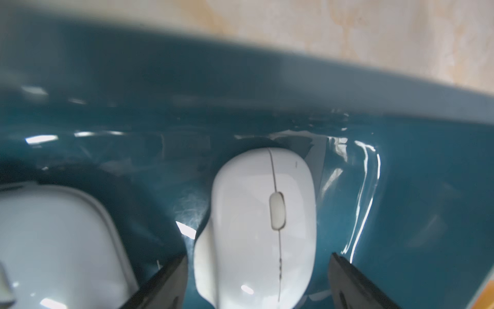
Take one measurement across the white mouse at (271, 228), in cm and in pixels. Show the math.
True span ≈ 5.6 cm
Endpoints: (204, 228), (316, 228)
Span in the image = 316 - 204 = 112 px
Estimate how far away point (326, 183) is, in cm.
11.5
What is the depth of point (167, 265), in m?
0.08
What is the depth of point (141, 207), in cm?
7.9
